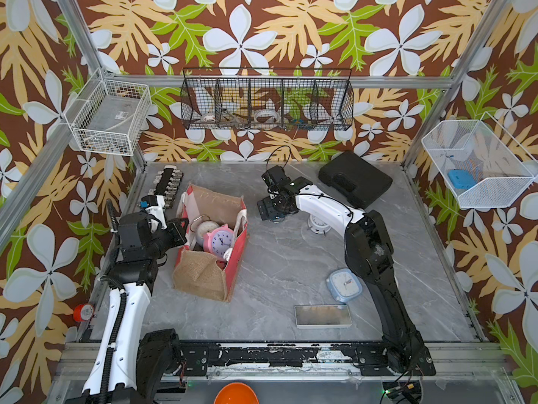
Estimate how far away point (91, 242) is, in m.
0.906
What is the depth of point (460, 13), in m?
0.804
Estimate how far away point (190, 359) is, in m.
0.758
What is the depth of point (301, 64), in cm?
91.4
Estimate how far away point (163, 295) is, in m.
0.871
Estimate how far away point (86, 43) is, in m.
0.833
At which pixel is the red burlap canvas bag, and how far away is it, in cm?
(196, 271), 76.0 cm
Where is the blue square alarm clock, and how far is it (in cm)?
(343, 283), 85.8 cm
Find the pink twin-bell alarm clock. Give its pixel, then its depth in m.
(215, 242), 0.850 m
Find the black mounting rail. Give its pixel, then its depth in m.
(216, 359), 0.762 m
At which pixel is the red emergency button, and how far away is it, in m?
(79, 313), 0.820 m
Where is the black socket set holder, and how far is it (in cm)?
(166, 184), 113.6 cm
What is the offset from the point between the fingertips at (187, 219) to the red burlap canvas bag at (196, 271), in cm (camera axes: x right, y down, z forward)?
3.3, 13.8, -3.4
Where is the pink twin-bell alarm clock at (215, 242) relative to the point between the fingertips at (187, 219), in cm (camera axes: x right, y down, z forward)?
7.1, 7.4, 5.6
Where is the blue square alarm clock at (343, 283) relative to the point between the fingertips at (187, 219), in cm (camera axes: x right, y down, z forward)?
46.3, 20.5, 6.4
